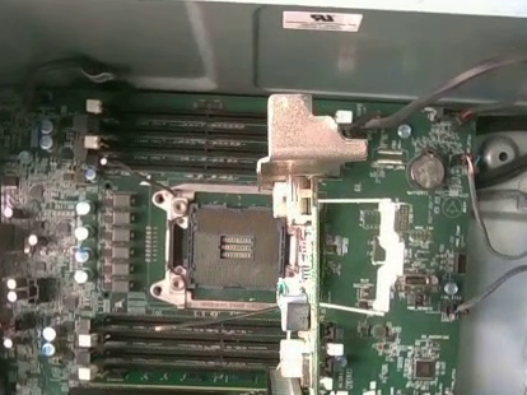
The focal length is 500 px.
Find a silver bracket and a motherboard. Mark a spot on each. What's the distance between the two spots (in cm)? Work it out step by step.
Silver bracket: at (307, 144), depth ≈ 12.4 cm
Motherboard: at (171, 288), depth ≈ 30.6 cm
Difference across the image ≈ 8.0 cm
Depth difference = 30.6 − 12.4 = 18.2 cm
Distance = √(difference across the image² + depth difference²) = √(8.0² + 18.2²) = 19.9 cm
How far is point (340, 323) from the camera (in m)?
0.313
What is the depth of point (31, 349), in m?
0.312
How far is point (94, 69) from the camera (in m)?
0.271
